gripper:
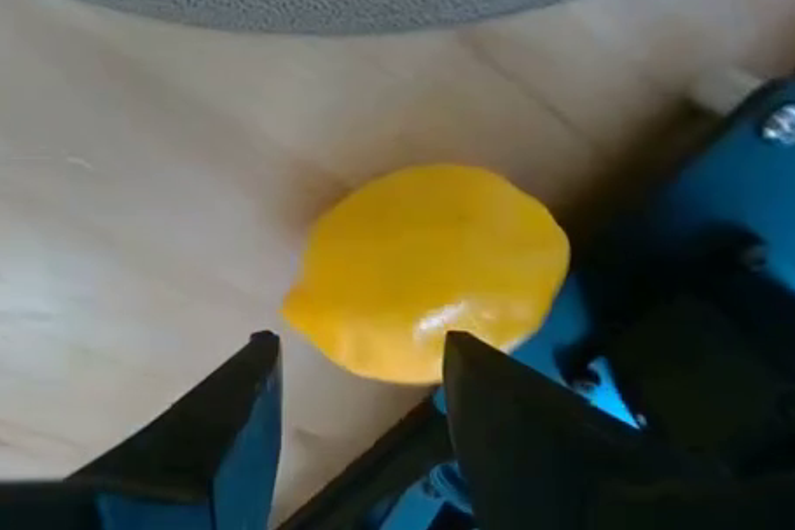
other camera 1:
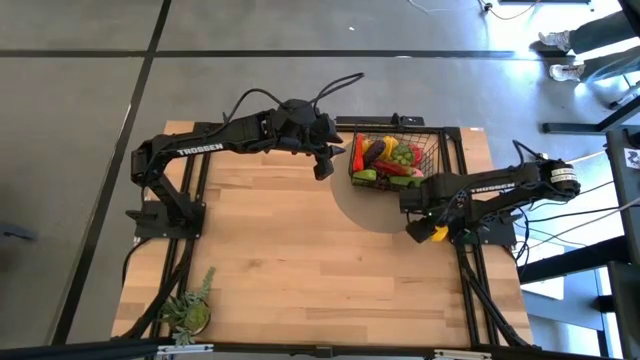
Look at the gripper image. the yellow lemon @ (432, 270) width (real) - 6.1 cm.
